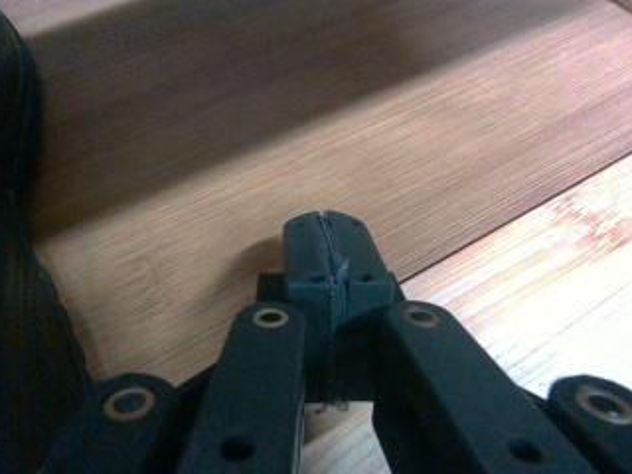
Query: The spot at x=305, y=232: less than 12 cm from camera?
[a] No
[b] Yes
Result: b
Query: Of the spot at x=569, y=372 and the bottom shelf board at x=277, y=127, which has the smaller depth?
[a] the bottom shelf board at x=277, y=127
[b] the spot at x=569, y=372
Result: b
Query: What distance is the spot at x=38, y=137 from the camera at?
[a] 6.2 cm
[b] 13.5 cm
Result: b
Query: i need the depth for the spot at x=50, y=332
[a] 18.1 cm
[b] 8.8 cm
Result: b
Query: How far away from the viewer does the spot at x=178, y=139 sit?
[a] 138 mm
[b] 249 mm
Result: a
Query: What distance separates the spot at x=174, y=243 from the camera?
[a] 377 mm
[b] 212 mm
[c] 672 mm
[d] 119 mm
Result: d
